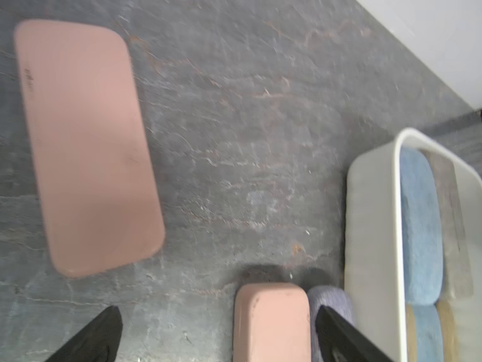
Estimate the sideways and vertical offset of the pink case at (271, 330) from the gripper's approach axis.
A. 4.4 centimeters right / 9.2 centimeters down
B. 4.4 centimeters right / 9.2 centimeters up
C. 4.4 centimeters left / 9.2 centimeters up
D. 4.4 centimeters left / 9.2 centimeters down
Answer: A.
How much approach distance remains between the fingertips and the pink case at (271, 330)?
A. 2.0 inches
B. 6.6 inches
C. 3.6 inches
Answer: A.
